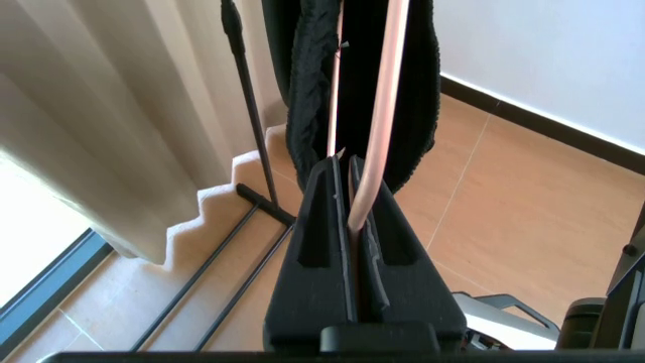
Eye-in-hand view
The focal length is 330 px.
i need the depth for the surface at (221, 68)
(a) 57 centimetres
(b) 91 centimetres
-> (b) 91 centimetres
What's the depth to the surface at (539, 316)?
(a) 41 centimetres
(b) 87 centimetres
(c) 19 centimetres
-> (b) 87 centimetres
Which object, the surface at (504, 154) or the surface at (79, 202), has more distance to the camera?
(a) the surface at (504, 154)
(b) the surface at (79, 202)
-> (a) the surface at (504, 154)
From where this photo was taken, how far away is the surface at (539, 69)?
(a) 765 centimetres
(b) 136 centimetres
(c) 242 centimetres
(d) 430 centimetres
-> (b) 136 centimetres
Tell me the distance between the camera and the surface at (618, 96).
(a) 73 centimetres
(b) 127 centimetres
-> (b) 127 centimetres
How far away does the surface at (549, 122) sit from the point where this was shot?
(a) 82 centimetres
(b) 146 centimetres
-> (b) 146 centimetres
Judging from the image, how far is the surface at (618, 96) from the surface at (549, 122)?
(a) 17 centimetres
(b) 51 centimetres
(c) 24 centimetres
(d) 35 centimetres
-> (c) 24 centimetres
